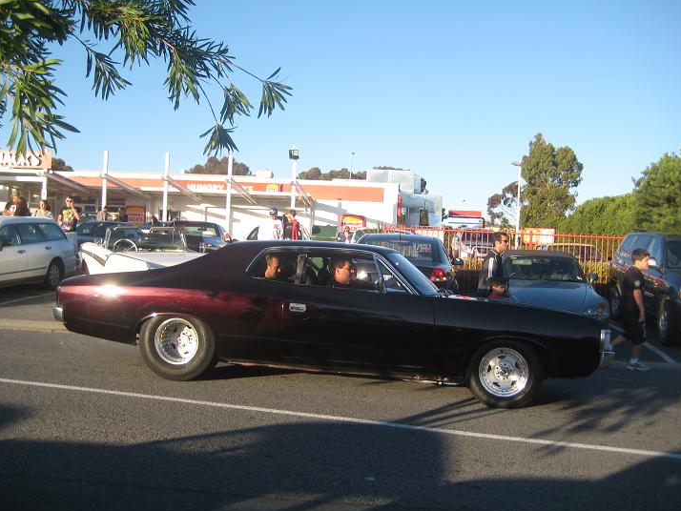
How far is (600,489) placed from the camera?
4856 mm

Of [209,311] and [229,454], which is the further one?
[209,311]

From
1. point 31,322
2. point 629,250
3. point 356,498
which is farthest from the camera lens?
point 629,250

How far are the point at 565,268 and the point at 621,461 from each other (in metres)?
7.21

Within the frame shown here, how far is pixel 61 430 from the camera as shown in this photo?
558cm

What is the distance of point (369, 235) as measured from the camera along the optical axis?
14.3m

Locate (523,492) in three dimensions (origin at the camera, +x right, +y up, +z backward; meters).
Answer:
(1.18, -1.53, -4.73)

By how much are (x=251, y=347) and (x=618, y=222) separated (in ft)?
81.2

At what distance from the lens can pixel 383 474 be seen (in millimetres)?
4940

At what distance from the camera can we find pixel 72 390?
6841 mm

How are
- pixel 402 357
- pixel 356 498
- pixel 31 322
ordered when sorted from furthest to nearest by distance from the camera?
pixel 31 322 > pixel 402 357 > pixel 356 498

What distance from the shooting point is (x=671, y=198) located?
63.6 ft

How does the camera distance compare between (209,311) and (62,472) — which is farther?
(209,311)

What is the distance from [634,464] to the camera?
17.9 ft

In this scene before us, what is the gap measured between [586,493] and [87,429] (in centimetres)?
367

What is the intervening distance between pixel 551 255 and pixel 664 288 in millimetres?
1903

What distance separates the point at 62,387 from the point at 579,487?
15.5 ft

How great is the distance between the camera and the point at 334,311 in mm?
7022

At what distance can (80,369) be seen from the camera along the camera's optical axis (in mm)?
7827

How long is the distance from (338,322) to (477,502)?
2763mm

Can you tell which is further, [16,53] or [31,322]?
[31,322]

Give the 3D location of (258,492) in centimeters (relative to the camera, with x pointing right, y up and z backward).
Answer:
(-51, -148, -454)

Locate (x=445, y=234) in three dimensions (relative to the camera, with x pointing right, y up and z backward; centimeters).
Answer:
(278, 57, -1932)
